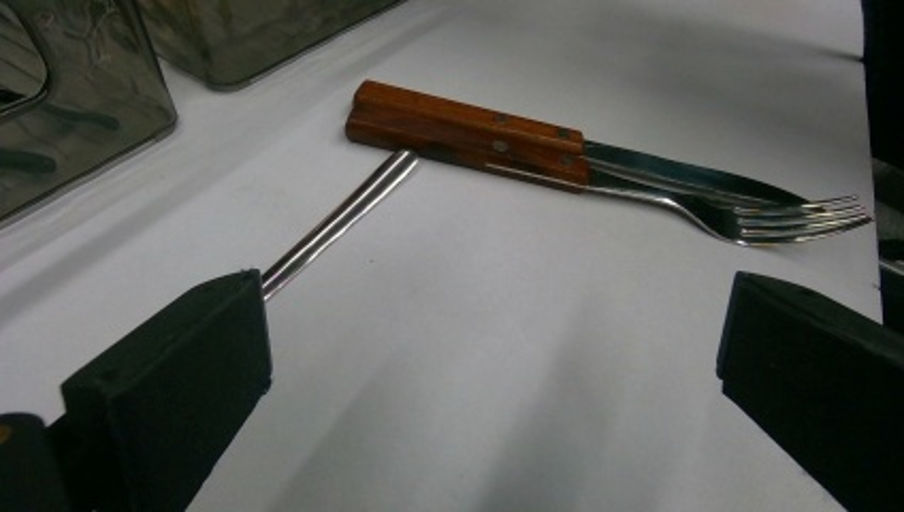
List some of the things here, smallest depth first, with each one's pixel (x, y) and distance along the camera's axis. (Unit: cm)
1. transparent gray plastic container: [82, 82]; 14.0 cm
2. silver metal utensil: [397, 167]; 17.8 cm
3. silver metal utensil: [738, 225]; 18.0 cm
4. transparent gray plastic container: [222, 43]; 18.1 cm
5. fork with wooden handle: [732, 208]; 18.4 cm

